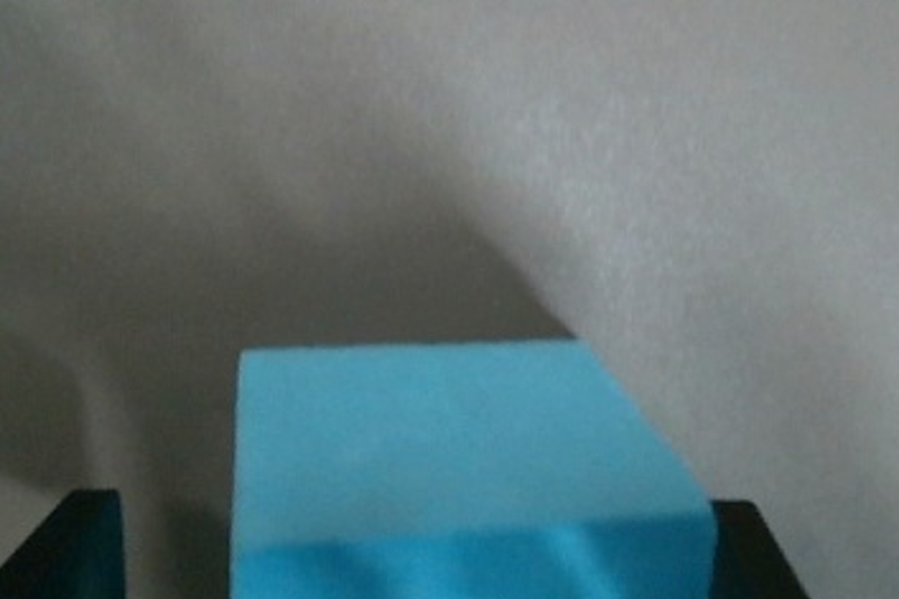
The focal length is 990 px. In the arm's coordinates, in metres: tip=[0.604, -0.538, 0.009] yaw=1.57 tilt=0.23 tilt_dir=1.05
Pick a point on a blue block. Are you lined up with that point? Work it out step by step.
Blue block: at (457, 574)
Where the gripper would land: (414, 549)
Gap right in the picture ≈ 0.000 m
Gap up in the picture ≈ 0.022 m, after correcting for the viewing angle (in raw pixels, the point is below the landing spot)
Picture right, in the arm's axes = (cos(yaw), sin(yaw)) = (cos(1.57), sin(1.57)) = (0.001, 1.000)
Picture up, in the arm's axes = (-sin(yaw), cos(yaw)) = (-1.000, 0.001)
Move = gap right × picture right + gap up × picture up = 0.000 × (0.001, 1.000) + 0.022 × (-1.000, 0.001) = (-0.022, 0.000) m
Target = tip + move = (0.604, -0.538) + (-0.022, 0.000) = (0.582, -0.538) m
Length of the move = √((-0.022)² + 0.000²) = 0.022 m
Lined up (within 0.02 m)? 0.022 ≥ 0.02, so no
